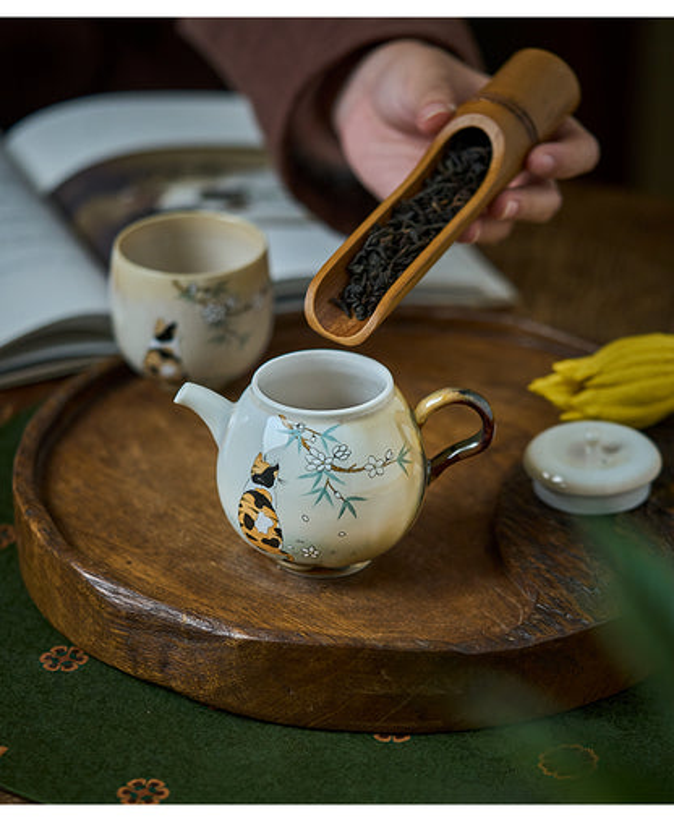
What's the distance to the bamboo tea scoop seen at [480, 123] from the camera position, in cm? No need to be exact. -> Around 68 cm.
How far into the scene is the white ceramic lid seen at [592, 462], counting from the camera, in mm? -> Looks like 644 mm.
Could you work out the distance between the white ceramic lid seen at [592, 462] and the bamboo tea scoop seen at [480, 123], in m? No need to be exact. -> I'd say 0.16 m.
